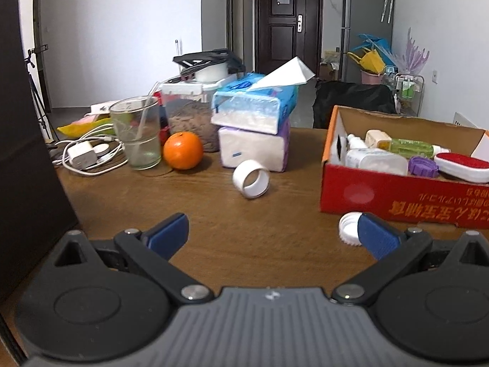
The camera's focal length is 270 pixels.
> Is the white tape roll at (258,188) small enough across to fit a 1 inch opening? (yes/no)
no
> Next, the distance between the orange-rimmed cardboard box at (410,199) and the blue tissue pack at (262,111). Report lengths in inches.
roughly 8.8 inches
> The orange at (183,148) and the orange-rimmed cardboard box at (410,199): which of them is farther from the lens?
the orange
